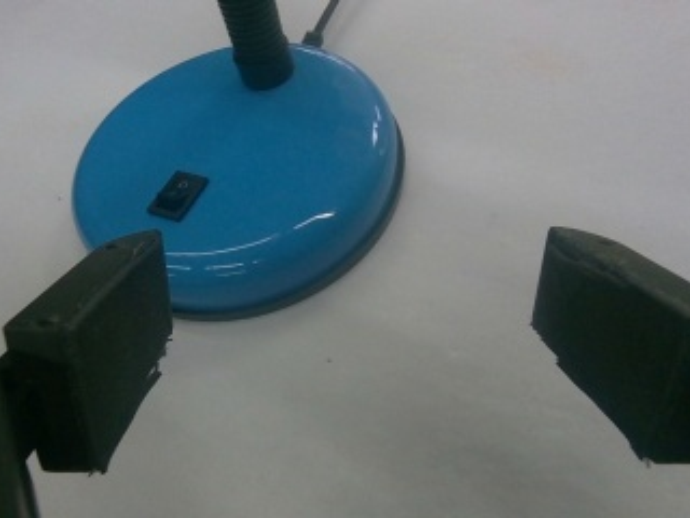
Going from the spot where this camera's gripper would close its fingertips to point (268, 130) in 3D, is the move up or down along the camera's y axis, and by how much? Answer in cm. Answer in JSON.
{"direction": "up", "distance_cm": 5.8}

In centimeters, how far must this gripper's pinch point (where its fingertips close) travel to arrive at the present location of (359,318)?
5.3

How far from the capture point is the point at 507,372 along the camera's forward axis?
0.149 meters

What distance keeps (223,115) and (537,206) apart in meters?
0.131

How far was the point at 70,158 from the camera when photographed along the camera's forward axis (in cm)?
22.9

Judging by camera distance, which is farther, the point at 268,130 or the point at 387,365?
the point at 268,130

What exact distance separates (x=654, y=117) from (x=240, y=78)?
175mm

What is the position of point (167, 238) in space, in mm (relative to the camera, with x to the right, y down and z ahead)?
(-63, -7, 163)

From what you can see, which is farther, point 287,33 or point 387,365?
point 287,33

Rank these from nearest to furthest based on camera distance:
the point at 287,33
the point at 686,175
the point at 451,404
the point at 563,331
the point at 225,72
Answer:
the point at 563,331 < the point at 451,404 < the point at 686,175 < the point at 225,72 < the point at 287,33

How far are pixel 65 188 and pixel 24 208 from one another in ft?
0.068

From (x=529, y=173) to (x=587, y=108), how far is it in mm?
46

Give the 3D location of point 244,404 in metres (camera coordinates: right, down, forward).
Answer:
(-0.033, 0.048, 0.152)

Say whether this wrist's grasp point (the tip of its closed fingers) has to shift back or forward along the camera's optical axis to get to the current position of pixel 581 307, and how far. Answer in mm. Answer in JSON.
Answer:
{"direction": "back", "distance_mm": 26}

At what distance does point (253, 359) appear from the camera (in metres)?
0.160

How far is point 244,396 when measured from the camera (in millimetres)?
153

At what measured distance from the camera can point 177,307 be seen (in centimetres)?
16.6

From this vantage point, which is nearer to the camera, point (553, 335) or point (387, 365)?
point (553, 335)

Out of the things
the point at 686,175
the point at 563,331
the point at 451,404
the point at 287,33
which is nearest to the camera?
the point at 563,331

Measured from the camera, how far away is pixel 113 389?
72mm

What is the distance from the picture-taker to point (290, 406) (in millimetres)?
150

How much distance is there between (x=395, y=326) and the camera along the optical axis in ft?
0.528

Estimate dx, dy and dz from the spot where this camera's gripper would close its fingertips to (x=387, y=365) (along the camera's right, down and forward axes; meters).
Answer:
(0.011, 0.028, 0.041)

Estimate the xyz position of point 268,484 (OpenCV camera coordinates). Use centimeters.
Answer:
(-2.3, 6.7, 13.8)

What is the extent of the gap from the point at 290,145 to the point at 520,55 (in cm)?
12.9

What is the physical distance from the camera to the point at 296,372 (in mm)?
156

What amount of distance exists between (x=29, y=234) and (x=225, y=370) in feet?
0.402
